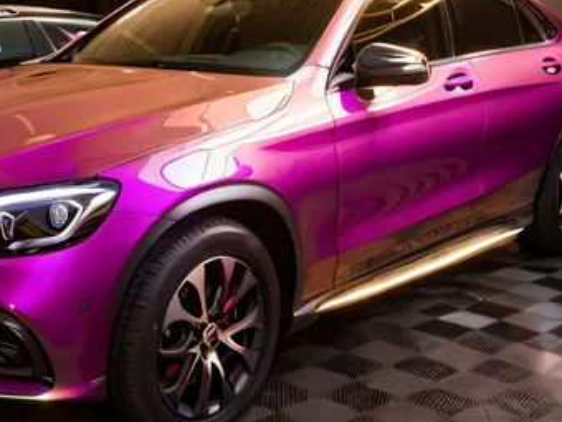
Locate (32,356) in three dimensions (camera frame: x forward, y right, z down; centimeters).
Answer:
(213, -66, 39)

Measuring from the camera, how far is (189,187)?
2.30m

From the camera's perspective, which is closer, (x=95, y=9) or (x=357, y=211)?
(x=357, y=211)

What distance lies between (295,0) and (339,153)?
2.46ft

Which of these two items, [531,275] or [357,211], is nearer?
[357,211]

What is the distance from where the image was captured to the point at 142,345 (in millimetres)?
2245

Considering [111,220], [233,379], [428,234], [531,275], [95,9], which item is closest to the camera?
[111,220]

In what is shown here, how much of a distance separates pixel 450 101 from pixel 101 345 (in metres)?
1.81

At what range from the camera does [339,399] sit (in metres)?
2.95

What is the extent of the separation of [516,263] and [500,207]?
0.82 m

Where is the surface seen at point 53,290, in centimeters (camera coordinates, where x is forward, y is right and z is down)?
(209, -59, 21)

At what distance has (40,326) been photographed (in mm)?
2093

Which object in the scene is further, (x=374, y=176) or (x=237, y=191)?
(x=374, y=176)

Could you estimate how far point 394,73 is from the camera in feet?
9.07

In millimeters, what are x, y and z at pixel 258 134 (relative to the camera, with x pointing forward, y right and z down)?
(2527, -71, -238)

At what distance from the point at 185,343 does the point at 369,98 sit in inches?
43.5

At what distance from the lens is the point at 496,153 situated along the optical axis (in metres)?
3.68

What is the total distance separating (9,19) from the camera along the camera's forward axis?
5.45 m

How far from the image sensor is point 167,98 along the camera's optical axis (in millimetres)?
2588

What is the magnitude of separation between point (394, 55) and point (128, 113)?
0.95 m

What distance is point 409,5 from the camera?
3386mm

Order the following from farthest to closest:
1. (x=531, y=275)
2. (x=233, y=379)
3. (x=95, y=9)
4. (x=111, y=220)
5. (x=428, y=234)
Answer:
(x=95, y=9)
(x=531, y=275)
(x=428, y=234)
(x=233, y=379)
(x=111, y=220)

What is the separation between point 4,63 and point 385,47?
11.3ft
